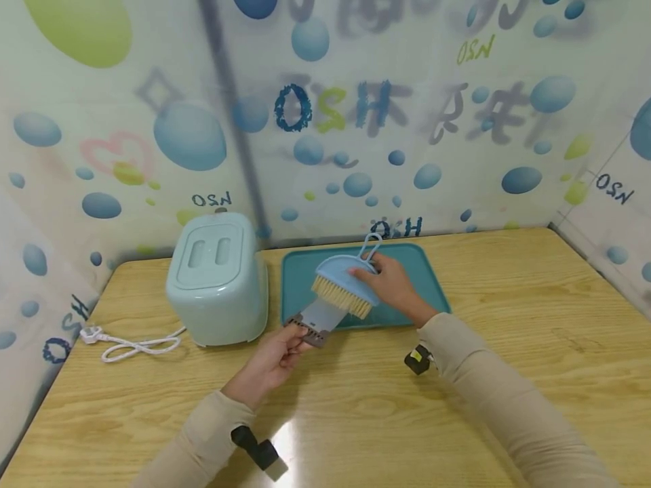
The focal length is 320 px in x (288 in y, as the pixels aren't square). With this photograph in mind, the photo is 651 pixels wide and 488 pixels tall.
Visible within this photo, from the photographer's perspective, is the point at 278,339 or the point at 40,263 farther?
the point at 40,263

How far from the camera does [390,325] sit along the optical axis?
558 mm

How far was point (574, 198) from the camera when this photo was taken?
70.0cm

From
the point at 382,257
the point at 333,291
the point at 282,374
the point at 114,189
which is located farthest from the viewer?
the point at 114,189

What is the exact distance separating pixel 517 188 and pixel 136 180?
747 millimetres

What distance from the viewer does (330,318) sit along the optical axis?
0.51 m

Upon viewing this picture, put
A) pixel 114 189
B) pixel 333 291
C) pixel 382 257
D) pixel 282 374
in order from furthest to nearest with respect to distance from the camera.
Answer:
pixel 114 189
pixel 333 291
pixel 382 257
pixel 282 374

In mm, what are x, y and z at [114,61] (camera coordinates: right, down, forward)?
(-300, -288, 442)

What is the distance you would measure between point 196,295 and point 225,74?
36.5 cm

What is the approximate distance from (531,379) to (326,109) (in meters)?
0.57

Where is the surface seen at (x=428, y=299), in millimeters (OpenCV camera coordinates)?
(185, 111, 589)

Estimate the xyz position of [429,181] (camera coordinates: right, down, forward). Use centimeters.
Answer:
(21.2, -14.2, 66.9)

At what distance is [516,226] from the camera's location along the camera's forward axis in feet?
2.51

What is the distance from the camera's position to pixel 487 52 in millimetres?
529

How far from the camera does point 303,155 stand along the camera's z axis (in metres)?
0.61

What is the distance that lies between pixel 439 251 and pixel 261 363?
1.553ft

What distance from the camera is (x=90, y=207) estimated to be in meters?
0.60

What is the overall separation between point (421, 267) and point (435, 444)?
32.9 cm

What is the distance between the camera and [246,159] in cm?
57.7

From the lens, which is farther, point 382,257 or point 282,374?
point 382,257

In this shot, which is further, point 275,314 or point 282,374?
point 275,314

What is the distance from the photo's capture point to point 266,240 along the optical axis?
729 millimetres

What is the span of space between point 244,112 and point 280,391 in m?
0.49
